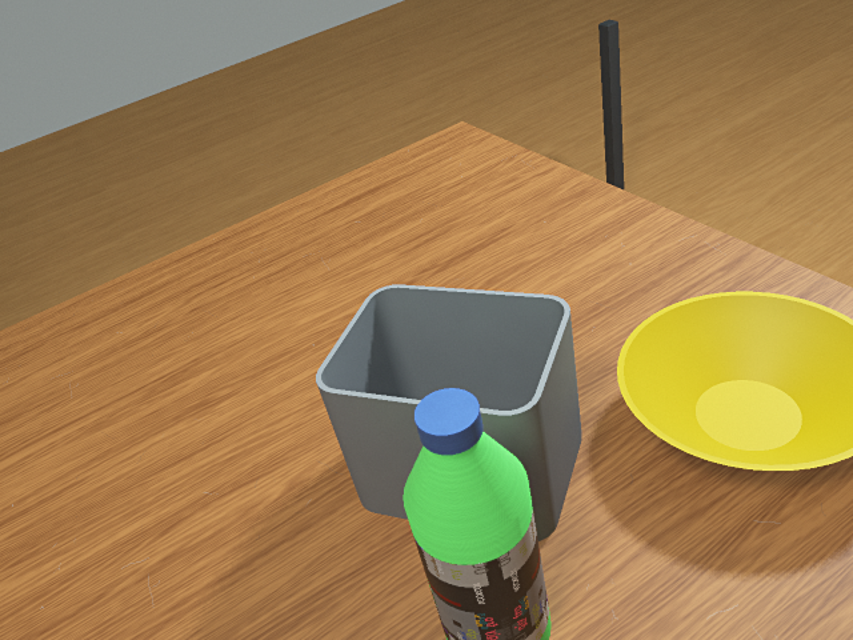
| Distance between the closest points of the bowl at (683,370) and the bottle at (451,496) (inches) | 4.5 in |
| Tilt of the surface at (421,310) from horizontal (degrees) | 90° |
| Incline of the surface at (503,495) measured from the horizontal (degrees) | 63° |
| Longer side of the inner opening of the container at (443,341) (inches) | 5.4 in |
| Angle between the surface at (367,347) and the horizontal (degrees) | 90° |
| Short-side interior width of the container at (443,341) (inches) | 4.1 in |
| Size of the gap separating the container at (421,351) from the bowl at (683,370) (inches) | 1.1 in |
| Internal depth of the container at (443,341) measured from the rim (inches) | 4.5 in |
